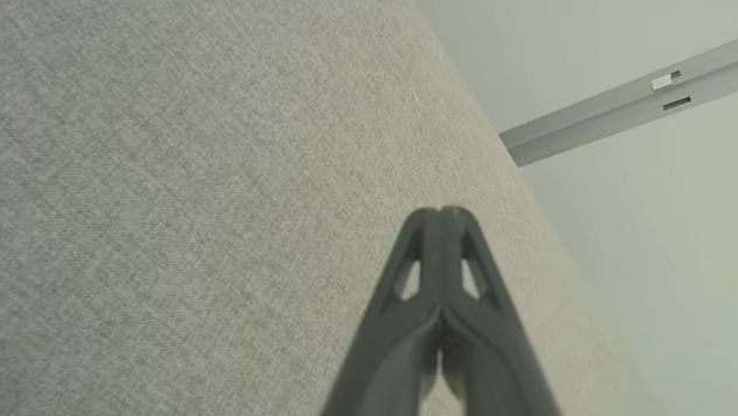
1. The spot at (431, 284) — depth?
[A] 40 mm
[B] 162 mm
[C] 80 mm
C
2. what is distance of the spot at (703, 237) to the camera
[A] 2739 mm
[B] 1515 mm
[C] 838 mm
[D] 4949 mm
C
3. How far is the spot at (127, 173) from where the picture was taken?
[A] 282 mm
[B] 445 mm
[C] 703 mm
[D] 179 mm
D
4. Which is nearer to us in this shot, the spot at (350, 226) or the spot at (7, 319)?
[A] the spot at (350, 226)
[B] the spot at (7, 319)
B
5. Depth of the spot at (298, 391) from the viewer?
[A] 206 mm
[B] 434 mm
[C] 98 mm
A
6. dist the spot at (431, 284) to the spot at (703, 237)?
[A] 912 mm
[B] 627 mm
A
